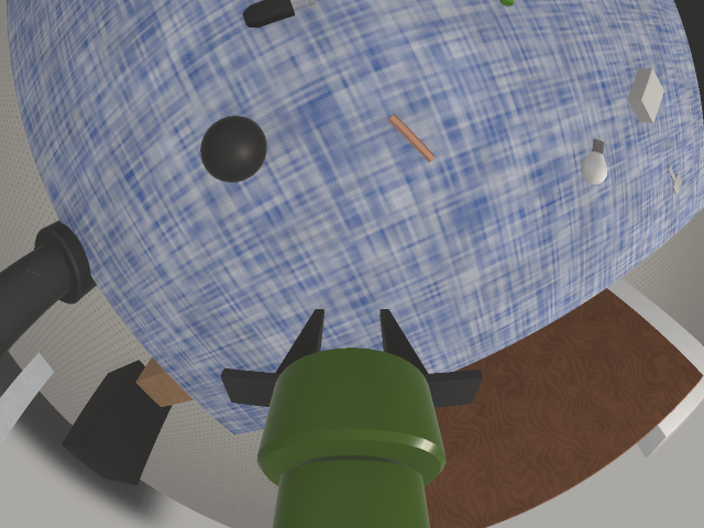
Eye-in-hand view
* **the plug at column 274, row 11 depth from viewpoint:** 12.8 centimetres
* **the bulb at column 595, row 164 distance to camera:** 16.7 centimetres
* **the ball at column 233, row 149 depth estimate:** 14.1 centimetres
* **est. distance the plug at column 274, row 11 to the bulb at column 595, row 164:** 26.4 centimetres
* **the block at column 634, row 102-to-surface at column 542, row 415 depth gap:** 29.4 centimetres
